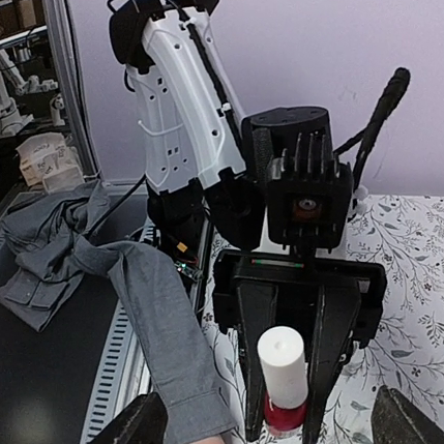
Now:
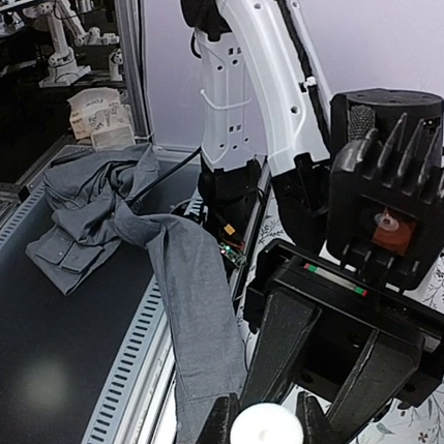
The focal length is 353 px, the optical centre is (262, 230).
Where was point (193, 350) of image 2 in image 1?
[164, 360]
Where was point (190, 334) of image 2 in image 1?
[160, 346]
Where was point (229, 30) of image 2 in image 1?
[155, 65]
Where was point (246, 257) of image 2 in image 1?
[202, 271]
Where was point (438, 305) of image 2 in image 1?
[390, 286]
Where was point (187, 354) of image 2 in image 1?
[160, 364]
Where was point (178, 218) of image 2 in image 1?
[133, 243]
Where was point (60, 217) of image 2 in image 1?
[24, 260]
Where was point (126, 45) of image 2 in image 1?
[66, 88]
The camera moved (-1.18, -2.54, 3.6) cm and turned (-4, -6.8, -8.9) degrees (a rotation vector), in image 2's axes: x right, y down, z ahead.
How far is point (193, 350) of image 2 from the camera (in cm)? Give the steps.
Match in image 1: (164, 360)
Lens distortion: too large to triangulate
Depth by eye ≈ 39.3 cm
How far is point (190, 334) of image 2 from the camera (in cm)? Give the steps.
Match in image 1: (160, 346)
Lens distortion: too large to triangulate
Depth by eye ≈ 40.8 cm
